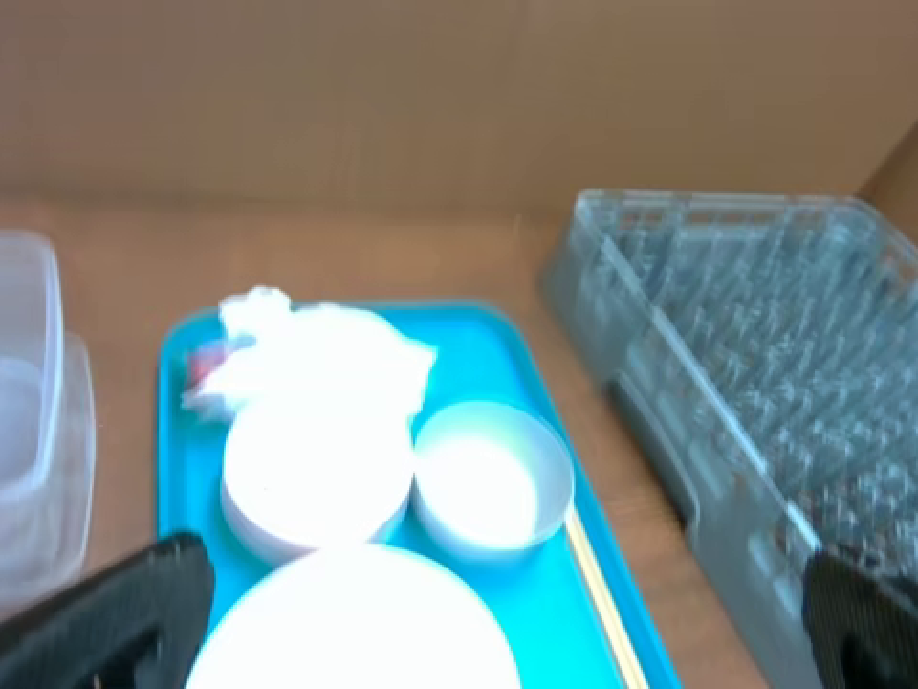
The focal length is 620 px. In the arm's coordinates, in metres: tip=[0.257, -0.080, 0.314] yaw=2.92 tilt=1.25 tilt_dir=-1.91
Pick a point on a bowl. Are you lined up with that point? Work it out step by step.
Bowl: at (494, 462)
Spot straight below the gripper: below the image
Offset right in the image ≈ 0.090 m
Offset up in the image ≈ 0.238 m
Image right, in the arm's axes = (cos(yaw), sin(yaw)) = (cos(2.92), sin(2.92)) = (-0.976, 0.220)
Image up, in the arm's axes = (-sin(yaw), cos(yaw)) = (-0.220, -0.976)
Move = offset right · image right + offset up · image up = 0.090 · (-0.976, 0.220) + 0.238 · (-0.220, -0.976) = (-0.140, -0.212) m
New position = tip + move = (0.257, -0.080) + (-0.140, -0.212) = (0.117, -0.292) m
Distance to move = √((-0.140)² + (-0.212)²) = 0.254 m
Lined up (within 0.02 m)? 0.254 ≥ 0.02, so no
